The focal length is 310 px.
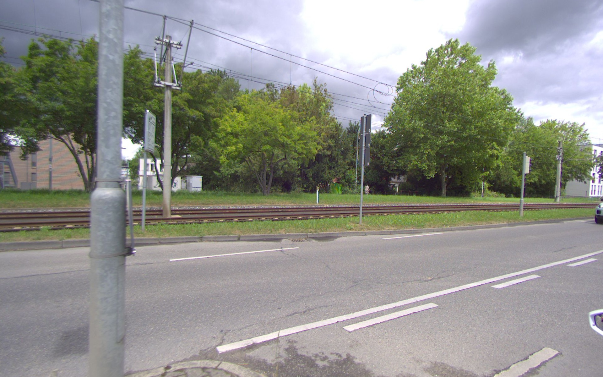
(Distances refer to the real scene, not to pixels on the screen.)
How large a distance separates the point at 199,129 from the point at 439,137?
2714cm

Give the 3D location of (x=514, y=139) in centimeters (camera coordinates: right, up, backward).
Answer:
(4327, 1001, -6340)

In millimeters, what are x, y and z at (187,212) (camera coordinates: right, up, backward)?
(-5254, -959, -14020)

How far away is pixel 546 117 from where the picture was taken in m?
73.4

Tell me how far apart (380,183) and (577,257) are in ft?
124

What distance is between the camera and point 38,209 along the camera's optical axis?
13554mm

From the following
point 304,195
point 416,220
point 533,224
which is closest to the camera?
point 416,220

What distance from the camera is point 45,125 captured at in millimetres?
16522

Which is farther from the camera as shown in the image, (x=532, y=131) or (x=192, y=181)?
(x=532, y=131)

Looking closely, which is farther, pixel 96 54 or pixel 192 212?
pixel 192 212

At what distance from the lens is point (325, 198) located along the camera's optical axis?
23.6 m

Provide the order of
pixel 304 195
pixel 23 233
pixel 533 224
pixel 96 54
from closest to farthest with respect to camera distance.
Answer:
pixel 96 54, pixel 23 233, pixel 533 224, pixel 304 195

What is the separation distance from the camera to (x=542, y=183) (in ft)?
231

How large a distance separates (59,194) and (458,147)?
115 ft

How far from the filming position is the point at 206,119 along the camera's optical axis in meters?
20.8

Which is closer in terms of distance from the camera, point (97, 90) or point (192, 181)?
point (97, 90)

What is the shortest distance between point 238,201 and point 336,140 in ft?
65.9

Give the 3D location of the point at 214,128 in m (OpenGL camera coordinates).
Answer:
(-6.07, 4.07, -21.14)

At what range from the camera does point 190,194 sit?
19183 mm

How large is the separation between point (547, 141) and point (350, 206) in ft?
200

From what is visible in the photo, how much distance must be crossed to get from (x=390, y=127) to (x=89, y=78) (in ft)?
141

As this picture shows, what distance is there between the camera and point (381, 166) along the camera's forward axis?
40.8m

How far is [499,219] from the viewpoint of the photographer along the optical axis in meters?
13.9
